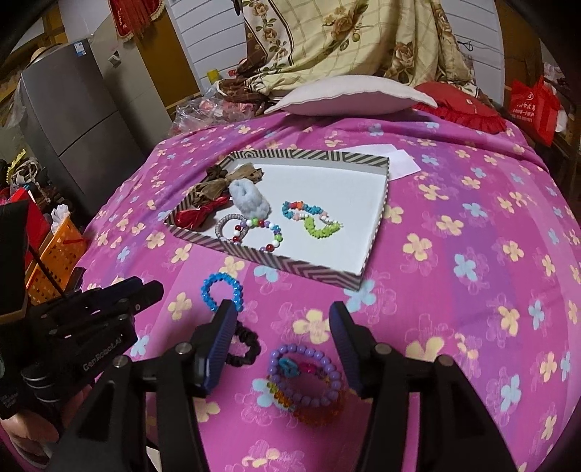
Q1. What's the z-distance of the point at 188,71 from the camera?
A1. 949 millimeters

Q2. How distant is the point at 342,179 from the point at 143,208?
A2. 456 millimeters

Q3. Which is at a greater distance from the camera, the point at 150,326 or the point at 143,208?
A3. the point at 143,208

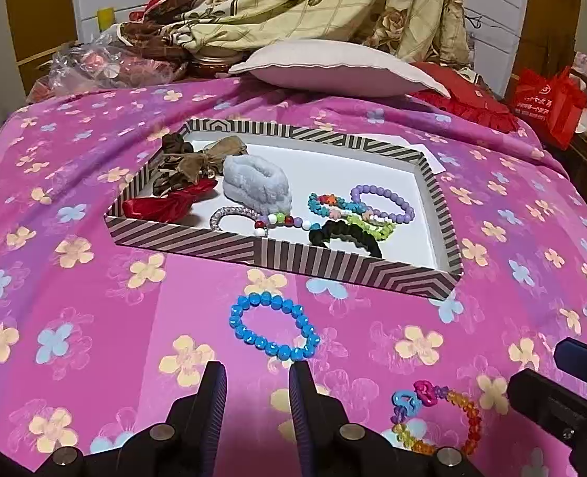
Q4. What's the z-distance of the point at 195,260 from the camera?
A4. 283 millimeters

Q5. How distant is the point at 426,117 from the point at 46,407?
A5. 706 millimeters

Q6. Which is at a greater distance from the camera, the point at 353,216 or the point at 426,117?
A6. the point at 426,117

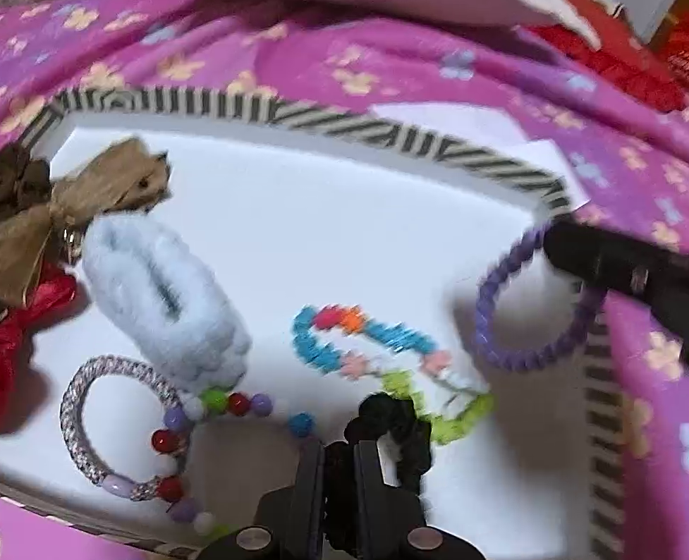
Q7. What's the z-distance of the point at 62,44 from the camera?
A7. 325 millimeters

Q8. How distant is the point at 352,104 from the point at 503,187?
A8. 129 millimeters

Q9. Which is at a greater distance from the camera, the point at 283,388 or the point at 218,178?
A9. the point at 218,178

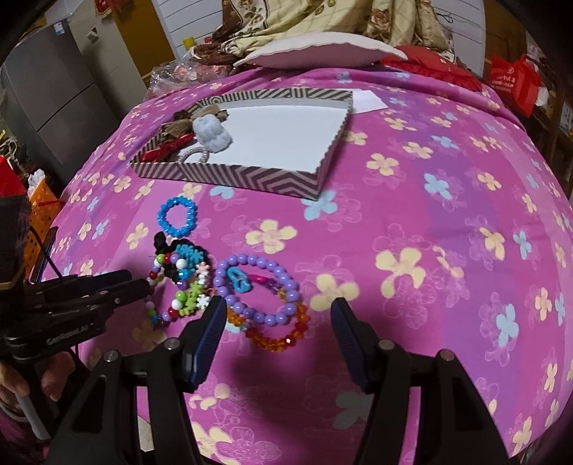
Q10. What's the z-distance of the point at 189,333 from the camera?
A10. 84 millimeters

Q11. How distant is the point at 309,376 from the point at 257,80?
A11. 616 millimeters

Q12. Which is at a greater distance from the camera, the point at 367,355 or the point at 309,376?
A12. the point at 309,376

